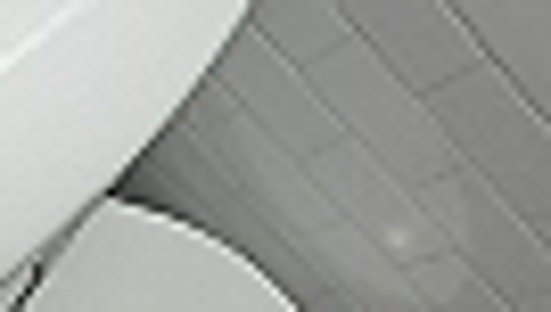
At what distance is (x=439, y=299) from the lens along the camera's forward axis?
756 mm

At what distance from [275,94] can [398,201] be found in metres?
0.154

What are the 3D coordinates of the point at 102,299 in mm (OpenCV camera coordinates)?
(-149, 124, 659)

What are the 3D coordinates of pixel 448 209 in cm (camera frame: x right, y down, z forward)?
(15.9, 4.9, 67.3)

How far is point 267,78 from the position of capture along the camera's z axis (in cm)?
67.2

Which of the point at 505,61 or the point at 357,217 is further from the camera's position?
the point at 357,217

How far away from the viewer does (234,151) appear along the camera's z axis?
2.467 feet

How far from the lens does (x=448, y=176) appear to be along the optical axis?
2.126 ft

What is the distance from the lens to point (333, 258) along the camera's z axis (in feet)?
2.580

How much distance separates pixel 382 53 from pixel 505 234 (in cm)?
20.5

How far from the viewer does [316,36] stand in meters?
0.621

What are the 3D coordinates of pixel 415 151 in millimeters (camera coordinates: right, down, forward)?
(125, -4, 649)

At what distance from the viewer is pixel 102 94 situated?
0.306 m

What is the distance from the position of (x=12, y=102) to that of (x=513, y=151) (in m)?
0.440

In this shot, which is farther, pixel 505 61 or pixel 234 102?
pixel 234 102

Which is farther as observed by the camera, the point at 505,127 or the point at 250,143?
the point at 250,143

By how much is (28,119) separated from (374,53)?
0.375 meters

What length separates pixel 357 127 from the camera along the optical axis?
66.2cm

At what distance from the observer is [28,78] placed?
0.281 metres

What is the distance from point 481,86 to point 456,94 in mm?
24

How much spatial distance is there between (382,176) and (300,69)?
0.127 metres
